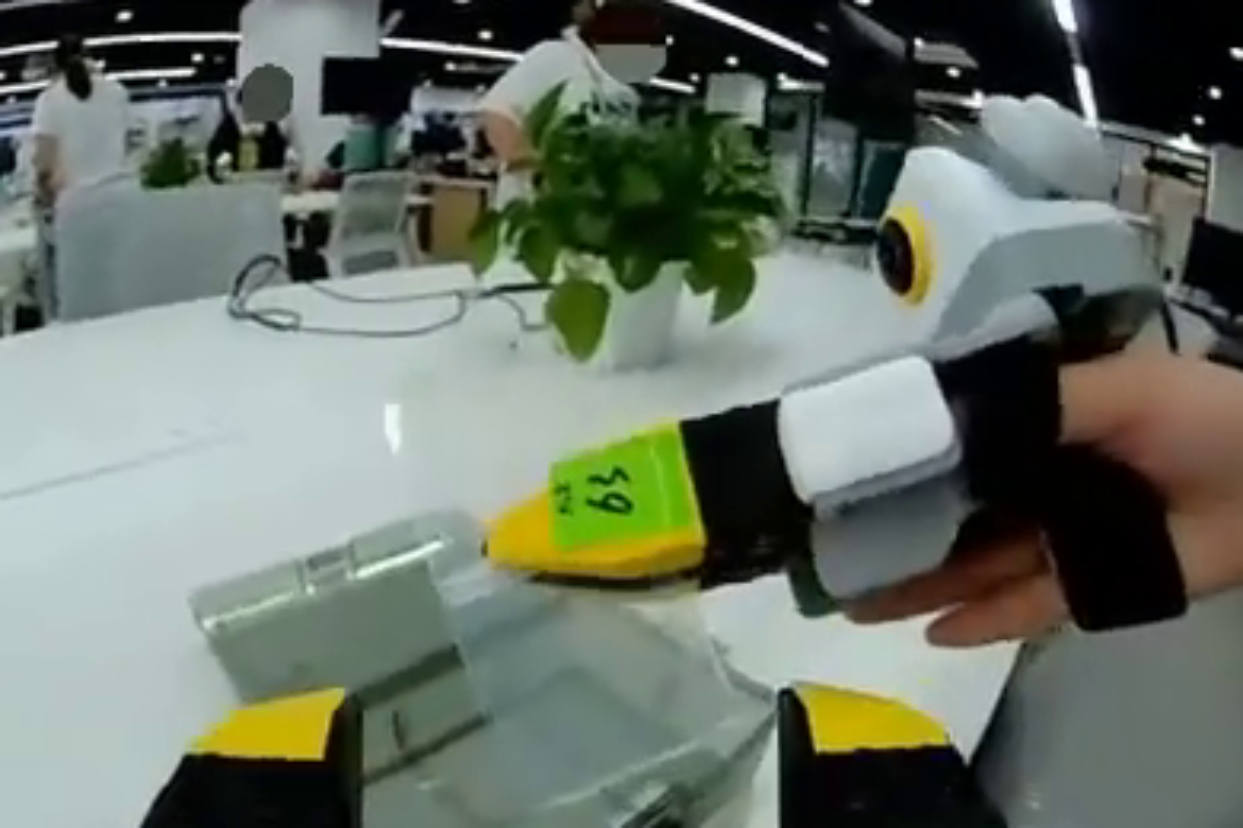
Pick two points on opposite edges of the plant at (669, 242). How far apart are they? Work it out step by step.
Physical span ≈ 26.7 cm
Opposite edges: (522, 199), (754, 268)
Apparent span = √((754 − 522)² + (268 − 199)²) = 242 px
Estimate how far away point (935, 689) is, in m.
0.291
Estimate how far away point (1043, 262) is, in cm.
12.1
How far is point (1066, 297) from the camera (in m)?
0.119
